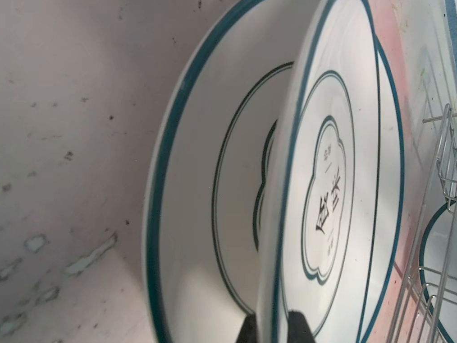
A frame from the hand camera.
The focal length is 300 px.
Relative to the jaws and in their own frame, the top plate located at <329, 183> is 3 cm to the right, 0 cm up and 7 cm forward.
